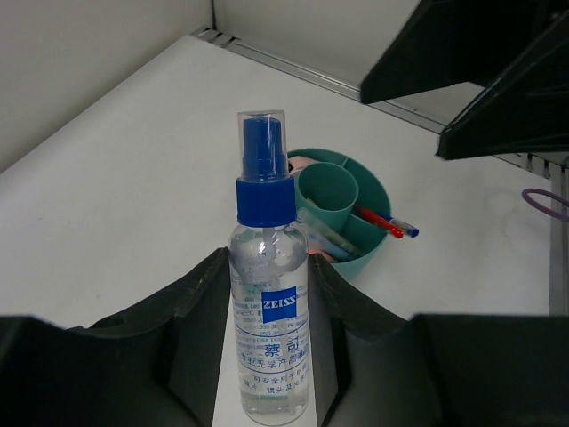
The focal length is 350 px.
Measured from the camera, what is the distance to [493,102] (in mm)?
134

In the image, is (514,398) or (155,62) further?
(155,62)

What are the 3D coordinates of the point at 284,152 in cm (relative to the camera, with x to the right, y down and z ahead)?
(0.1, -2.4, 12.5)

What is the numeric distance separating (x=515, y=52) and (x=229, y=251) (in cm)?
19.6

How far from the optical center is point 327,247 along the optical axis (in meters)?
0.328

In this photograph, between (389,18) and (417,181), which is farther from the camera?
(389,18)

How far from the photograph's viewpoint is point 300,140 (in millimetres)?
538

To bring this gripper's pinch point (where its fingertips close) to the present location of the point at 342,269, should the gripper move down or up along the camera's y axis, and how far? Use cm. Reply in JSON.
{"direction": "down", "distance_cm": 3.1}

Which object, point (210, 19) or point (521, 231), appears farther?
point (210, 19)

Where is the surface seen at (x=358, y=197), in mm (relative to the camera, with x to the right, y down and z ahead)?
(90, -25, 402)

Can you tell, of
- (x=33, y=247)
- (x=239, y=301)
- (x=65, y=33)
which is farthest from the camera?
(x=65, y=33)

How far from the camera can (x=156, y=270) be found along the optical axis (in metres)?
0.396

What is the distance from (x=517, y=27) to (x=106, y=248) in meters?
0.421

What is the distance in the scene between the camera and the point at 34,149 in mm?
467

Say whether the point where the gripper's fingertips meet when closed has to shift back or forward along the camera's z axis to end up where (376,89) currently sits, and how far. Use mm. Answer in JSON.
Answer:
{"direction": "forward", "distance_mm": 72}

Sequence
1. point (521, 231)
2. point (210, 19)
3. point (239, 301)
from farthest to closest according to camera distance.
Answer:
point (210, 19), point (521, 231), point (239, 301)

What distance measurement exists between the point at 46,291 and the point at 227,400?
225mm

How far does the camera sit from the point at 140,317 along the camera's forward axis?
79 mm

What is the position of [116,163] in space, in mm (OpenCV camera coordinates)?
(-225, -76, 471)

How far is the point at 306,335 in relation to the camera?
14.3 cm

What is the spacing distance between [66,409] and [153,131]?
0.519 m

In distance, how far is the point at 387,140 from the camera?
1.841ft

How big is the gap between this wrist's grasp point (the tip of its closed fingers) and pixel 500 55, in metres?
0.186

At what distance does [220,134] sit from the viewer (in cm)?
52.4

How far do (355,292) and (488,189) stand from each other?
52.6cm

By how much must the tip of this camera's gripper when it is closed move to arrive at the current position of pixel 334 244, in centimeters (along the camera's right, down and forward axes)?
(5.9, 0.8, 19.8)

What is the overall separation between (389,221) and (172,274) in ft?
0.801
